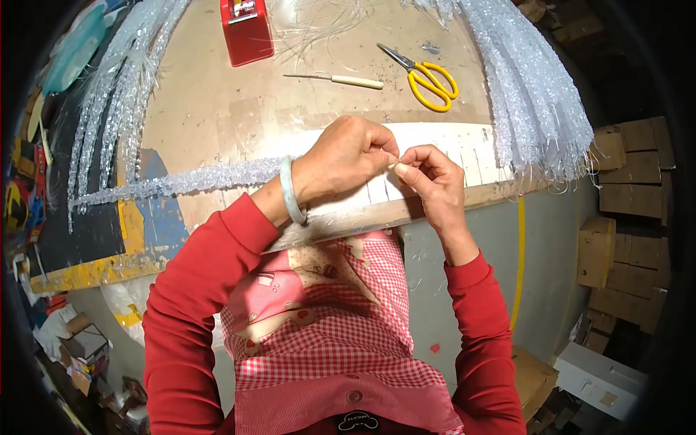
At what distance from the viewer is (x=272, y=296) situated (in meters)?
0.366

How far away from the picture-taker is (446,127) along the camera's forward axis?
1.060 ft

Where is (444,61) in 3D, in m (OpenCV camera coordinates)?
(0.197, -0.313, 0.322)

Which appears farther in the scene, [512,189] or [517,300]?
[517,300]

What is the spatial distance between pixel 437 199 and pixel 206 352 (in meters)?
0.308

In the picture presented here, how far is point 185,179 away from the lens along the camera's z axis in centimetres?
23.1

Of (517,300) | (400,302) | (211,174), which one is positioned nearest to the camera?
(211,174)

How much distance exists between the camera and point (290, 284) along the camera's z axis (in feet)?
1.199

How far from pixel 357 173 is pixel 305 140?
0.390 feet

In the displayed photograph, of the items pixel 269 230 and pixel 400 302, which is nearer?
pixel 269 230

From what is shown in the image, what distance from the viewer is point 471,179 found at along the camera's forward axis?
1.094 ft

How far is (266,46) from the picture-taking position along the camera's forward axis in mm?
246

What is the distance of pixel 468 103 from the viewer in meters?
0.334

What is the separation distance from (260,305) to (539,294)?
2331mm

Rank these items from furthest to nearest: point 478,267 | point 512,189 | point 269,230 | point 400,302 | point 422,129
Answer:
point 400,302
point 512,189
point 422,129
point 478,267
point 269,230

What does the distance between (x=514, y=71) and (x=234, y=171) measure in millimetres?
553

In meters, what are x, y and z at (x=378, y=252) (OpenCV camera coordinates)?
(0.085, 0.076, 0.537)

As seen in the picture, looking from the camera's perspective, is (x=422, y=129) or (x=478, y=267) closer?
(x=478, y=267)

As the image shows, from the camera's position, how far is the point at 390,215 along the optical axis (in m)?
0.314

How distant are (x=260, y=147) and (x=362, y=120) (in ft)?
0.495

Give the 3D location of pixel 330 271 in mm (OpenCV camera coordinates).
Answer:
(-28, 102, 451)

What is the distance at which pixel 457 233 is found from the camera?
0.257 m

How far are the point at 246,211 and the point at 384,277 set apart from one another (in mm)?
370
